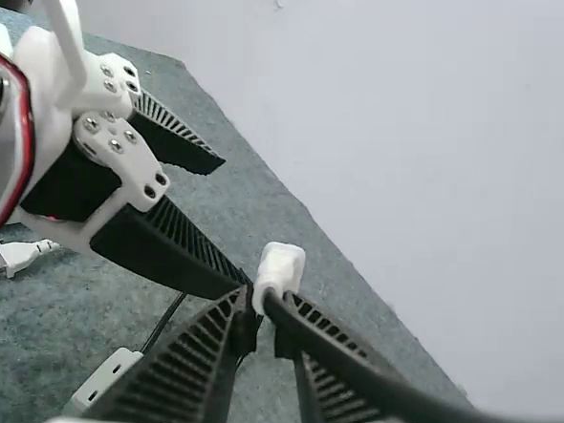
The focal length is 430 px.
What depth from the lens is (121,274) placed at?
330 mm

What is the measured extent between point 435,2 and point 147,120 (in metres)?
0.41

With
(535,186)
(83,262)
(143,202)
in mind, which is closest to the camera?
(143,202)

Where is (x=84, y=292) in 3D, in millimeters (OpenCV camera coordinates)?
(-136, 56, 304)

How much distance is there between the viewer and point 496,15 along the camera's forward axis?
0.44m

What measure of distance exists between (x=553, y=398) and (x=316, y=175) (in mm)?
373

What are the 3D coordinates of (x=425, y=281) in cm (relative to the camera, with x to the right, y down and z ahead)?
(17.1, 8.3, 50.6)

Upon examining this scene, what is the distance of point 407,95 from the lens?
0.51 meters

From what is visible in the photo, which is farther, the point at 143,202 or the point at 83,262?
the point at 83,262

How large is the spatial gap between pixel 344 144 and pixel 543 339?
12.51 inches

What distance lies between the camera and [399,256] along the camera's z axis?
1.723 feet

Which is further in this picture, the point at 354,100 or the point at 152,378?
the point at 354,100

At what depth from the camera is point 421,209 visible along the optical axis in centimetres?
50.7

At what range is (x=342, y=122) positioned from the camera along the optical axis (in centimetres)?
56.8

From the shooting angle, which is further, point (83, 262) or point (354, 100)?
point (354, 100)

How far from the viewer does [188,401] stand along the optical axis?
8.5cm

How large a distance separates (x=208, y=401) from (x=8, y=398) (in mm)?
207

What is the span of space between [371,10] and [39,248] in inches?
17.74

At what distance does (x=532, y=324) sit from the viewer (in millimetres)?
440

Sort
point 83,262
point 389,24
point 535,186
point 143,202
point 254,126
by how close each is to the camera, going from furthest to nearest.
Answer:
1. point 254,126
2. point 389,24
3. point 535,186
4. point 83,262
5. point 143,202

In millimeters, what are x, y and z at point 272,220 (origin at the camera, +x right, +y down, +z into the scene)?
(-11, 10, 504)

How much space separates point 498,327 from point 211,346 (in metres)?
0.45

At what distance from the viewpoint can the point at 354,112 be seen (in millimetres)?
557
